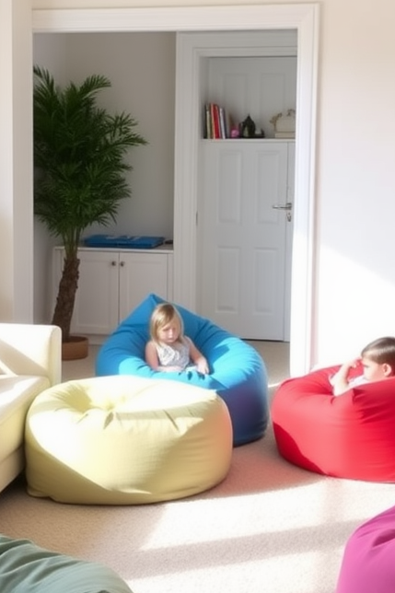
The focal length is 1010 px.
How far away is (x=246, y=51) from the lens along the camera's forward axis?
6.88 metres

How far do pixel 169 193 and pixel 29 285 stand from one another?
70.7 inches

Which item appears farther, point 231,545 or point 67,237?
point 67,237

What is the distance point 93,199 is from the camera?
6.58 meters

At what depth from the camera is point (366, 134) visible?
5435mm

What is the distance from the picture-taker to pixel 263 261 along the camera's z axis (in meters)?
7.19

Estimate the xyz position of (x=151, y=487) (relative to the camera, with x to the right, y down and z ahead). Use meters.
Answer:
(-0.18, 0.72, 3.86)

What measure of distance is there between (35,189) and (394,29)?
263 cm

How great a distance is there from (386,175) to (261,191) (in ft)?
5.78

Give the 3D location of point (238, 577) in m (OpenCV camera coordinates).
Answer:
(0.13, 0.90, 3.27)

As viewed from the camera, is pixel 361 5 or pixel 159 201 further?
pixel 159 201

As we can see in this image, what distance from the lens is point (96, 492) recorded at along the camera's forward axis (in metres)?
3.84

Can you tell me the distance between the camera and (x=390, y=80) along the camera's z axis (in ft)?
17.6

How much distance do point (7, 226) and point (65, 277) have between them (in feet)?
3.89

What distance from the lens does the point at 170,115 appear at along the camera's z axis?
723 centimetres

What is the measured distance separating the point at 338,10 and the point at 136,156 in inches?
91.9

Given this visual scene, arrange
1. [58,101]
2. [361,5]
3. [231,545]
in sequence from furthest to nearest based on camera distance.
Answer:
[58,101] → [361,5] → [231,545]

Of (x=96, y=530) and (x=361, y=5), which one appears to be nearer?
(x=96, y=530)

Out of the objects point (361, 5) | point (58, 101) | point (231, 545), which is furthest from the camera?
point (58, 101)

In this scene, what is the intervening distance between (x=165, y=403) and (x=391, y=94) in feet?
7.55

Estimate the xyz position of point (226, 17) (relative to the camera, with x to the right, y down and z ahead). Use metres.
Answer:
(0.16, -1.52, 5.45)

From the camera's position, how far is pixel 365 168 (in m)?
5.46

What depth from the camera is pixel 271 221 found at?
7128mm
